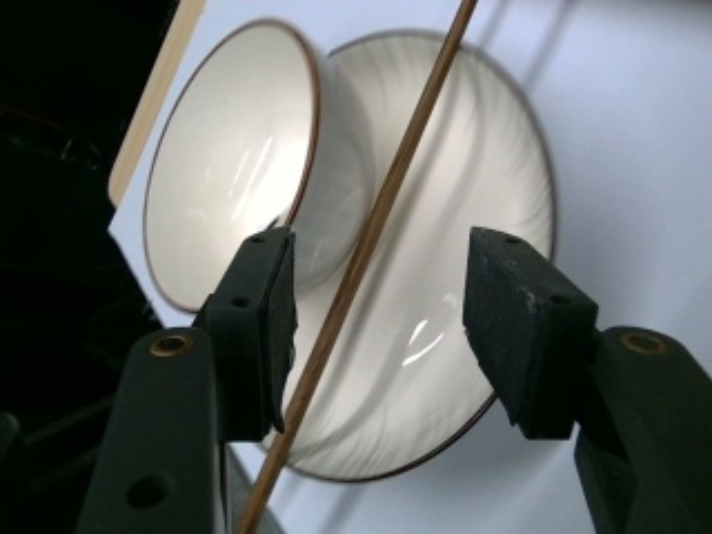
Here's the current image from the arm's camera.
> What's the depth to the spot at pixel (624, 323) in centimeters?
14.8 centimetres.
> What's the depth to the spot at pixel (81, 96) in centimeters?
154.2 centimetres.
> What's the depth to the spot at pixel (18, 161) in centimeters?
119.9 centimetres.
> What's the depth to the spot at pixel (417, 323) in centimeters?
19.1 centimetres.
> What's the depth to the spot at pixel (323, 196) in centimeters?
15.4 centimetres.
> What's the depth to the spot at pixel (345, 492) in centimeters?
20.5 centimetres.
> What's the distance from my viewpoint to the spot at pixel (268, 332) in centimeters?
8.0 centimetres.
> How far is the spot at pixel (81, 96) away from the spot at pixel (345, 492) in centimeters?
172.8 centimetres.
